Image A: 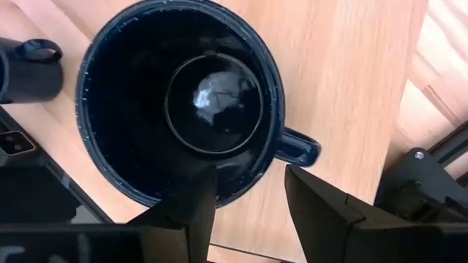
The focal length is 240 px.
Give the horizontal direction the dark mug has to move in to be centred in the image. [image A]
Right

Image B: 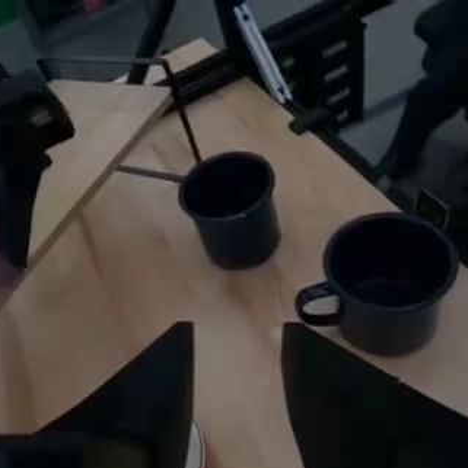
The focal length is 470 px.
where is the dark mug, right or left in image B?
Right

